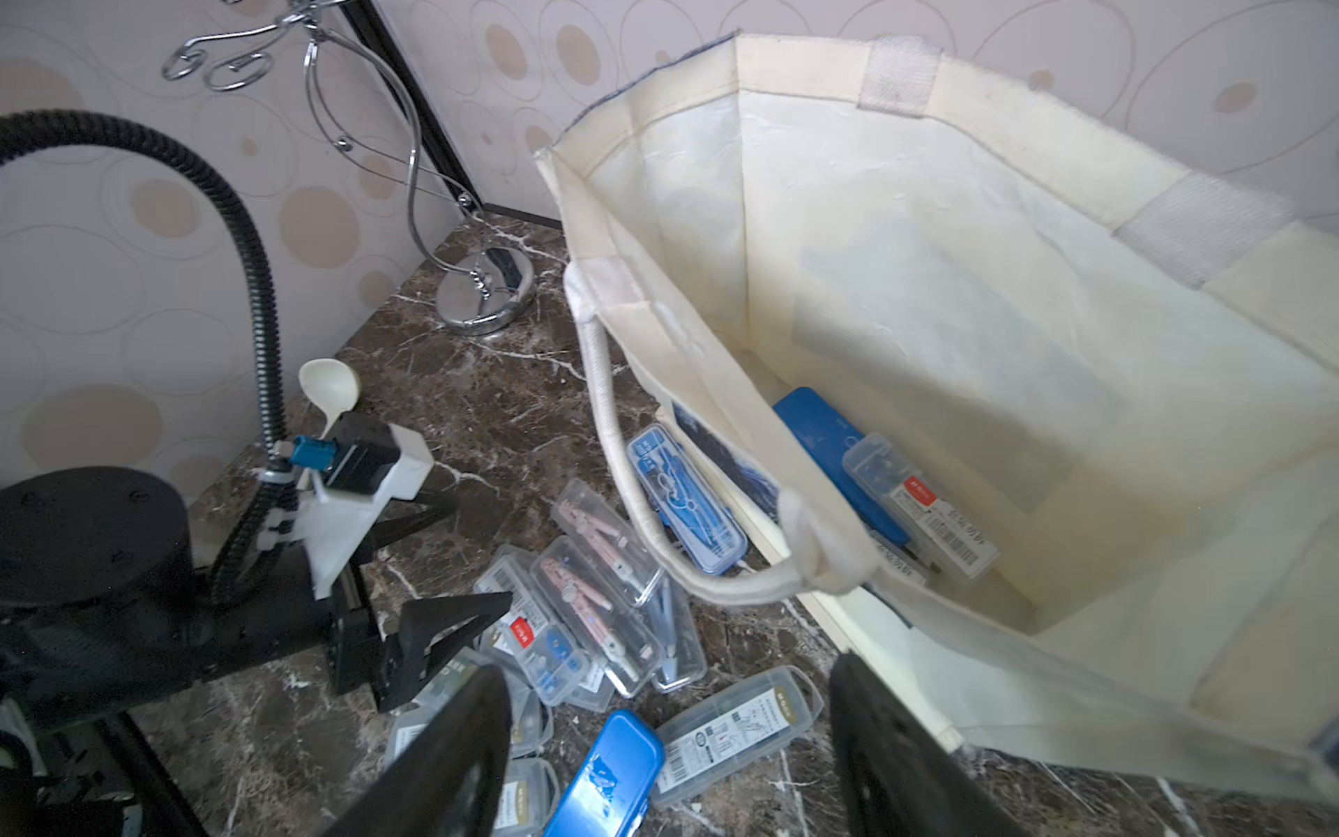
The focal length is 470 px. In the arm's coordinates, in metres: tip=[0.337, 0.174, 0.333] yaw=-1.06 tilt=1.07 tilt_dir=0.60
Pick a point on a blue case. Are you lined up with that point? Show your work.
Blue case: pixel (825, 436)
Where the gripper would land if lowered straight down: (740, 737)
Gap right in the image: about 0.095 m
Gap up in the image: about 0.214 m
Image right, in the arm's axes = (cos(yaw), sin(yaw)) = (cos(-1.06), sin(-1.06)) = (0.489, -0.872)
Image up, in the arm's axes = (-sin(yaw), cos(yaw)) = (0.872, 0.489)
Move = gap right * image right + gap up * image up = 0.095 * (0.489, -0.872) + 0.214 * (0.872, 0.489) = (0.233, 0.022) m
New position = tip + move = (0.337, 0.174) + (0.233, 0.022) = (0.570, 0.196) m
Length of the move = sqrt(0.233^2 + 0.022^2) = 0.234 m
Lined up (within 0.02 m)? 0.234 >= 0.02, so no
